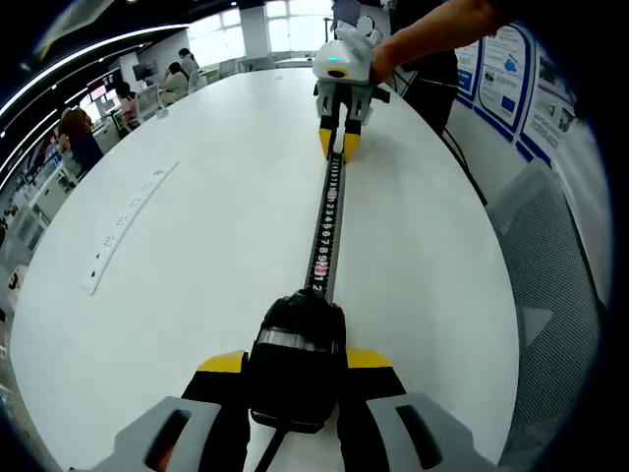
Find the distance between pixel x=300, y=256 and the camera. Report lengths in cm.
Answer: 21.0 centimeters.
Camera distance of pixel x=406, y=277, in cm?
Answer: 19.1 centimeters.
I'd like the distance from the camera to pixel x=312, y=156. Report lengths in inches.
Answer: 12.4 inches.
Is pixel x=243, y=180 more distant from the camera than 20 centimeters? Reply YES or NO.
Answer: YES.
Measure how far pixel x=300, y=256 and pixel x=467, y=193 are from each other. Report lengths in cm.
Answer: 31.5 centimeters.
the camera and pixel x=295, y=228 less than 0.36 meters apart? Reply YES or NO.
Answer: YES.
